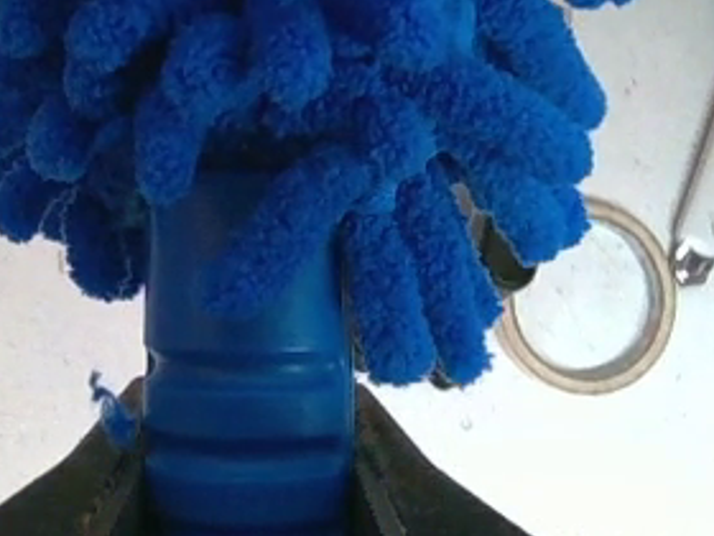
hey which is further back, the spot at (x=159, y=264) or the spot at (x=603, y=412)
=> The spot at (x=603, y=412)
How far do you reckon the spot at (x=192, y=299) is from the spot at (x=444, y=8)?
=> About 4.1 centimetres
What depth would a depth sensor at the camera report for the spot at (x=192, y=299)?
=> About 10.9 centimetres
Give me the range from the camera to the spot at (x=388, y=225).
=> About 11.1 centimetres
